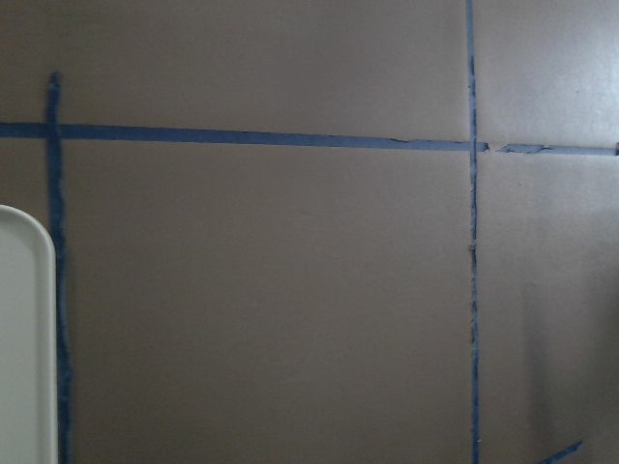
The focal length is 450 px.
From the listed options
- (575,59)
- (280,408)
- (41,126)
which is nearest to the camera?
(41,126)

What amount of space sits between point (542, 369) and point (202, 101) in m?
0.50

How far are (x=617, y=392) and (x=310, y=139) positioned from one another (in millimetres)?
569

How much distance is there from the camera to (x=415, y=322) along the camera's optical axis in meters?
0.46

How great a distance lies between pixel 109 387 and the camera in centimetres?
32.4

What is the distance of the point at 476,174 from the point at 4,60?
0.43m

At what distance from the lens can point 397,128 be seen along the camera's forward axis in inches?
17.51

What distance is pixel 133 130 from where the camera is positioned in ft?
1.07

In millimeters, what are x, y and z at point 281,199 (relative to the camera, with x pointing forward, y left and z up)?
(385, 24, 30)

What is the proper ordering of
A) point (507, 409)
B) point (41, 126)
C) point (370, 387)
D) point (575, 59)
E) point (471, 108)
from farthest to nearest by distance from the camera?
point (575, 59) → point (507, 409) → point (471, 108) → point (370, 387) → point (41, 126)

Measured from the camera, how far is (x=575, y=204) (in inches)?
22.30

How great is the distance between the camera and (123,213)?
32.3 cm

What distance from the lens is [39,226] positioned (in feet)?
0.98

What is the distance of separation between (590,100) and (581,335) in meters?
0.31

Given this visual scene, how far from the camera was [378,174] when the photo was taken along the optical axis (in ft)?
1.43

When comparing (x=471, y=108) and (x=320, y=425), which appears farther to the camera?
(x=471, y=108)

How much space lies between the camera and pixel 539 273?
53.4 cm

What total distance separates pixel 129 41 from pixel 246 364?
0.26 meters

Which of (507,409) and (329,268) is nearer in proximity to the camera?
(329,268)

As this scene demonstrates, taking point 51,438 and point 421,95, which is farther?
point 421,95

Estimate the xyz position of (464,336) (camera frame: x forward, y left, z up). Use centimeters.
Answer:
(48.7, -16.7, -11.1)

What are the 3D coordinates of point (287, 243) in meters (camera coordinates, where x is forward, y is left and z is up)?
(0.390, 0.019, -0.007)

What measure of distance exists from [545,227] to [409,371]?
0.25m
